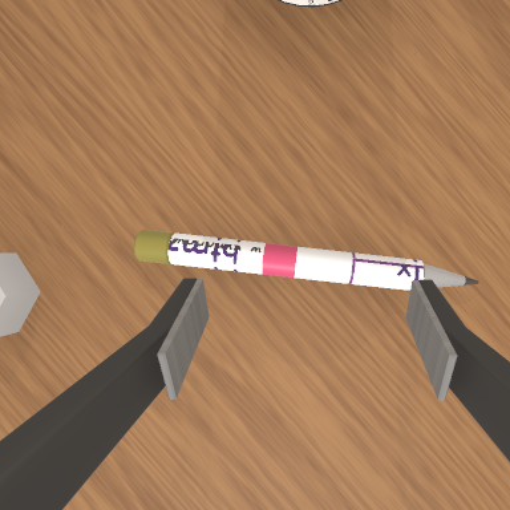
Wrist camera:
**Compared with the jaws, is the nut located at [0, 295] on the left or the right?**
left

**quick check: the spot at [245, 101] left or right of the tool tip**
left

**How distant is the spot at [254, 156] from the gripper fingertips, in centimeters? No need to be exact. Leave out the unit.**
6

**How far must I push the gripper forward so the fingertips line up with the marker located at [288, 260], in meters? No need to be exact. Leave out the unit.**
0.01

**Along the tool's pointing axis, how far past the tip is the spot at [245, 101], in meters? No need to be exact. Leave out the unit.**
0.05

